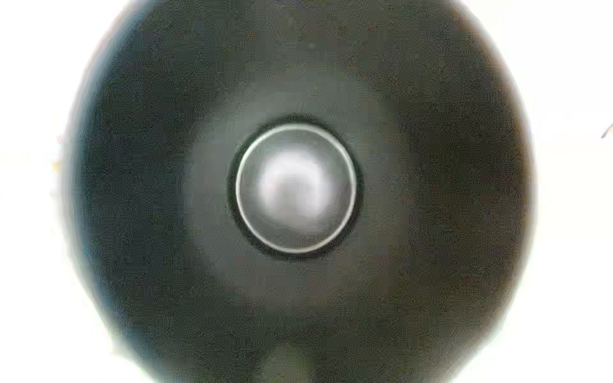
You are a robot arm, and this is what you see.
Prompt: which is nearer, the spot at x=258, y=345 or the spot at x=262, y=299
Reply in plain English.
Response: It looks like the spot at x=258, y=345 is nearer.

Prompt: what is distance of the spot at x=552, y=94 to the camera
Reply in plain English.
Response: Roughly 6.0 inches from the viewpoint.

Prompt: Let me know whether the spot at x=501, y=304 is farther from the camera than 1 inch.
Response: Yes

